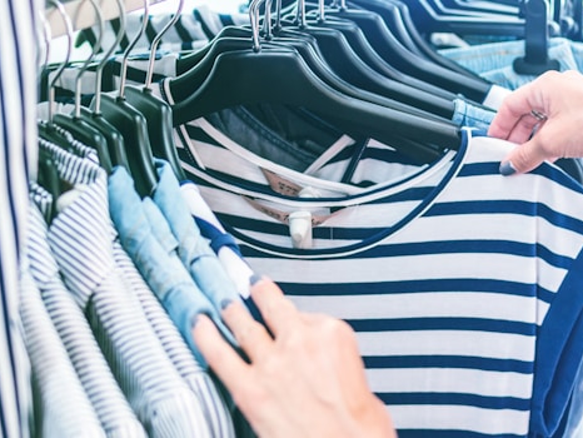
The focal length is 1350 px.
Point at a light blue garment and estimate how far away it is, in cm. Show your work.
Position in the image: (155, 259)
Endpoints: (110, 177), (203, 364)
Span in pixels = sqrt((203 - 110)^2 + (364 - 177)^2) = 209 px
Actual span: about 18.0 cm
Depth = focal length * actual span / span in pixels = 1350 * 18.0 / 209 = 116.3 cm
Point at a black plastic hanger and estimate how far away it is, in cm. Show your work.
Position in the image: (304, 51)
Endpoints: (172, 79), (429, 114)
Span in pixels = sqrt((429 - 172)^2 + (114 - 79)^2) = 259 px
Actual span: about 27.7 cm
Depth = focal length * actual span / span in pixels = 1350 * 27.7 / 259 = 144.4 cm
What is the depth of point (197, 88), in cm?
144.0
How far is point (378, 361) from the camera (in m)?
1.467
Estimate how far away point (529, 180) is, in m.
1.400
